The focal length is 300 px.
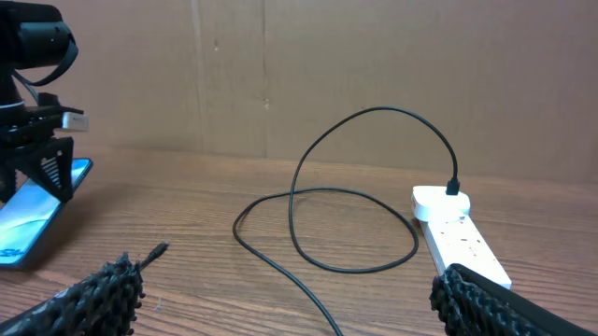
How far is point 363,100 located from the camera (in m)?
0.58

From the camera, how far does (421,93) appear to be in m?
0.56

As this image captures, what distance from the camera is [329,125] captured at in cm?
61.3

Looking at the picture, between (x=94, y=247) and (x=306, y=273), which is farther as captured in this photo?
(x=94, y=247)

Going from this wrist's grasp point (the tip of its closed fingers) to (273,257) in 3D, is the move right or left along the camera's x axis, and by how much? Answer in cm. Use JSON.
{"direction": "left", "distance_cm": 2.8}

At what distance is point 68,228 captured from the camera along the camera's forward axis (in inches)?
16.78

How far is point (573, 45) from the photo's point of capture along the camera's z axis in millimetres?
487

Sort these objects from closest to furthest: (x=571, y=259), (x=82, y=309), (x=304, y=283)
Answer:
(x=82, y=309)
(x=304, y=283)
(x=571, y=259)

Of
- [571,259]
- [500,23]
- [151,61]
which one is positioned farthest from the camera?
[151,61]

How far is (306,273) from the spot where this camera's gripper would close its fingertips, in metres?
0.27

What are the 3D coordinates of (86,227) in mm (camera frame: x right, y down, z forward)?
(-299, 87, 429)

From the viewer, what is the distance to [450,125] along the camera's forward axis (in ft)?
1.87

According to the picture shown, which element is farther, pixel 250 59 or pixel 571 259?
pixel 250 59

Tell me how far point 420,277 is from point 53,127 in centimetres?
46.2

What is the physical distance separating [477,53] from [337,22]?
0.816 feet

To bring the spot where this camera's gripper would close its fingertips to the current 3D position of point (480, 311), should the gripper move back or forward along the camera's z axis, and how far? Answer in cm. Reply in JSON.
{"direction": "back", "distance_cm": 1.7}

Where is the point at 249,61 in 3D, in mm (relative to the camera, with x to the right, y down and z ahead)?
(-91, -208, 597)

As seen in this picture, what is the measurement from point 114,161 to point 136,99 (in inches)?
5.66

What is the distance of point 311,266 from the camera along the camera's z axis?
360mm

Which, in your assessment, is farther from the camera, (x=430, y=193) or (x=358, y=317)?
(x=430, y=193)

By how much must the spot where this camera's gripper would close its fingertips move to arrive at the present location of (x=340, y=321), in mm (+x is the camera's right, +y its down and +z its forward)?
(43, 116, 198)

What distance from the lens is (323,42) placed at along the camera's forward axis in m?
0.56

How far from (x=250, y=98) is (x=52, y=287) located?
43.7cm

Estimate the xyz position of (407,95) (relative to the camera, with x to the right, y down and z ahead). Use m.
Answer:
(0.209, -0.133, 0.566)

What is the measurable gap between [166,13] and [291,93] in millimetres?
293

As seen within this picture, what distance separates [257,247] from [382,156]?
342 mm

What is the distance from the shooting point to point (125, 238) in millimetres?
407
